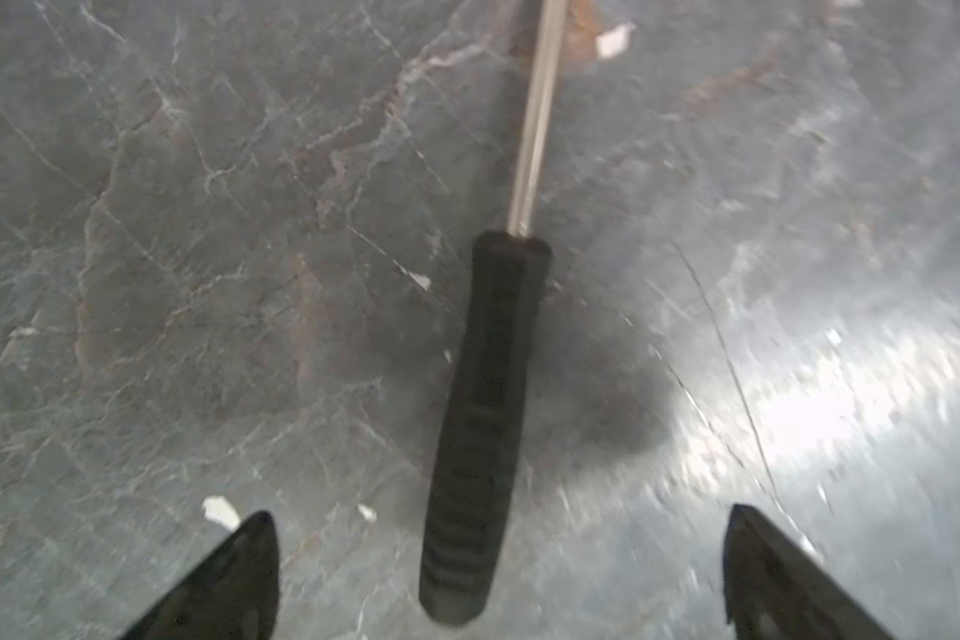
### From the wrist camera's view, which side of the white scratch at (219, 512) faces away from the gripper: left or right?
left

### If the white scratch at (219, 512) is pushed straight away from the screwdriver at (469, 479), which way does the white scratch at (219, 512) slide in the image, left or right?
left

